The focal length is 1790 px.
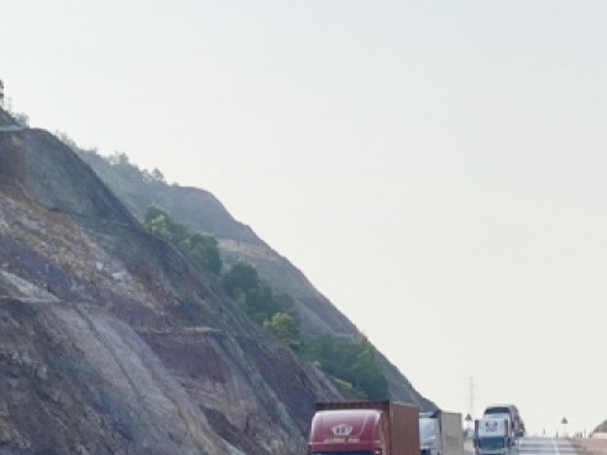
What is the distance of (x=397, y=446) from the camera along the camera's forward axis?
58.0 metres

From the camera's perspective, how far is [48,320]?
223ft

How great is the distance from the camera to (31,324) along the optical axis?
6562cm

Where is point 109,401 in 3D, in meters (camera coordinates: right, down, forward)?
(-7.32, 6.55, 67.19)

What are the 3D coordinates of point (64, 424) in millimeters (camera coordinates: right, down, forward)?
(-8262, 6827, 61552)

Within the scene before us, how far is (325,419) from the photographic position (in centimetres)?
5620

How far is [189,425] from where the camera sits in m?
73.5

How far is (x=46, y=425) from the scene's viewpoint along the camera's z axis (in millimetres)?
60188

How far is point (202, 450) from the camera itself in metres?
72.7

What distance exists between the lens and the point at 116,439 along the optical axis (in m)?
64.8

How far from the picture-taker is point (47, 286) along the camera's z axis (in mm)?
77073

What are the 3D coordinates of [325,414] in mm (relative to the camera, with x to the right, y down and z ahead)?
(702, 5909, 56430)
